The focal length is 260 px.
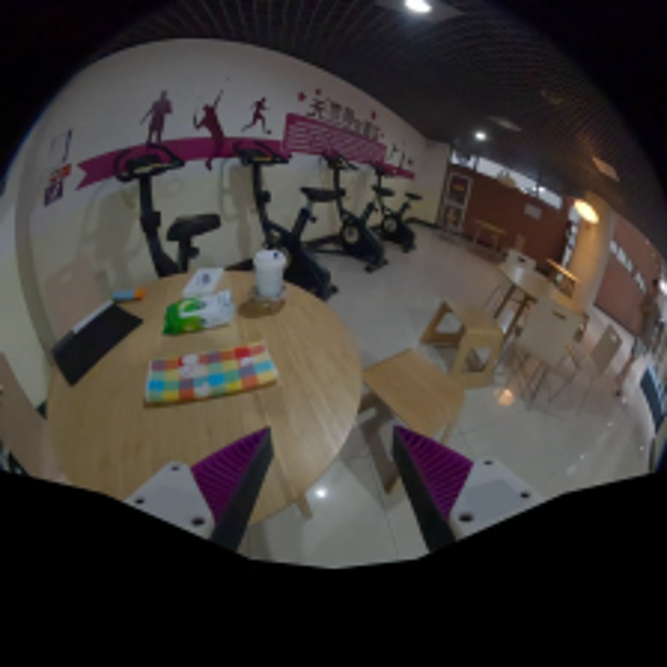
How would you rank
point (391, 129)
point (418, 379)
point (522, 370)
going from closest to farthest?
point (418, 379)
point (522, 370)
point (391, 129)

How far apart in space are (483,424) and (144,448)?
1842 mm

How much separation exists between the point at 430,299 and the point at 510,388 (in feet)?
4.770

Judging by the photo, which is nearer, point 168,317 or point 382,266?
point 168,317

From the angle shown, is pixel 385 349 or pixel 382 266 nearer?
pixel 385 349

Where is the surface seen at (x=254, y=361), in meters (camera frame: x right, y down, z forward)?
(-0.167, 0.062, 0.531)

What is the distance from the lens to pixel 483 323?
1.588 metres

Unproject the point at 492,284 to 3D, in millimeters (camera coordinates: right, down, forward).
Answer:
(2702, -819, 3786)

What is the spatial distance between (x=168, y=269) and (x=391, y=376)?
4.814ft

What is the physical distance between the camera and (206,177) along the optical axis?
6.151 ft

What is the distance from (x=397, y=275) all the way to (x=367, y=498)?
284.8 centimetres

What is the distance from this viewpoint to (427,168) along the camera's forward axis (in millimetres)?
6079

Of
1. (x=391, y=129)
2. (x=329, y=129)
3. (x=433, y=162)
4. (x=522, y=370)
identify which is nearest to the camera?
(x=522, y=370)

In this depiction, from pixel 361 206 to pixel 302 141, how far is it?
2.014 m

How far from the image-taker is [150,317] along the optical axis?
637 mm

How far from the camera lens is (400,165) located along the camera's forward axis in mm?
4914

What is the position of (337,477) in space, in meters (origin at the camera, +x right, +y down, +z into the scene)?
(0.021, 0.726, 1.160)

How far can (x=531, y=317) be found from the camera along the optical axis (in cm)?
135.8

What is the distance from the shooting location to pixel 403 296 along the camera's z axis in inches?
112.67

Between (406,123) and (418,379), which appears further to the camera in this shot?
(406,123)

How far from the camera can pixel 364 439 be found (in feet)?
4.480

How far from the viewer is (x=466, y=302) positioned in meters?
3.027

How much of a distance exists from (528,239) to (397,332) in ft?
20.459
